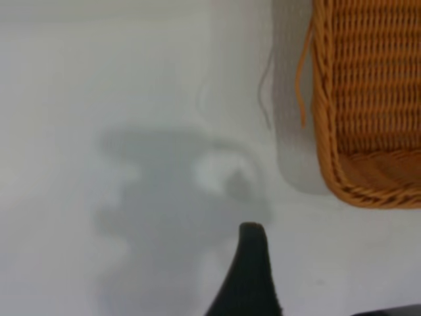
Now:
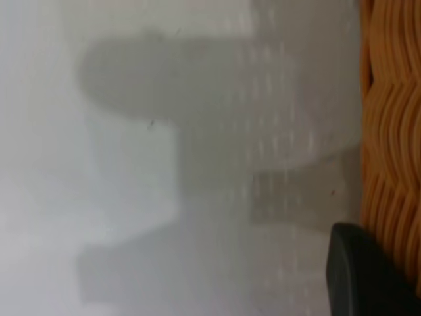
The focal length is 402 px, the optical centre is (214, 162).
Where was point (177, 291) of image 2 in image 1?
[238, 69]
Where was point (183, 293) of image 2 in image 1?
[240, 70]
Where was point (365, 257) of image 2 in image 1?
on the gripper
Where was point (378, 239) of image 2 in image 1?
on the gripper
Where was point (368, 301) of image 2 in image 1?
on the gripper
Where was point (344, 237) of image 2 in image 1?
on the gripper
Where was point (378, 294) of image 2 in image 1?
on the gripper
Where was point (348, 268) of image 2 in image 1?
on the gripper
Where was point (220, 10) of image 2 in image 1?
out of view
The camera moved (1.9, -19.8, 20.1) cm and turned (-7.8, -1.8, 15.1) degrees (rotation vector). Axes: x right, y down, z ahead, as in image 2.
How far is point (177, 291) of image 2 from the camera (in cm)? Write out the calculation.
In image 1: (238, 69)
Lens distortion: small
Without the rotation = (238, 69) rotated by (7.8, 1.8, -15.1) degrees = (218, 5)
Shift in y = 5 - 291 = -286 px
Pixels from centre = 5 - 162 = -157 px
Depth = (focal length × move down - pixels from centre × move ahead) / shift = (402 × (-19.8) - (-157) × 20.1) / (-286) = (-7959.6 - (-3155.7)) / (-286) = -4803.9 / (-286) = 16.8 cm
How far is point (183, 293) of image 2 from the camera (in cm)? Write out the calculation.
In image 1: (240, 70)
Lens distortion: small
Without the rotation = (240, 70) rotated by (7.8, 1.8, -15.1) degrees = (221, 5)
Shift in y = 5 - 293 = -288 px
Pixels from centre = 5 - 162 = -157 px
Depth = (focal length × move down - pixels from centre × move ahead) / shift = (402 × (-19.8) - (-157) × 20.1) / (-288) = (-7959.6 - (-3155.7)) / (-288) = -4803.9 / (-288) = 16.7 cm
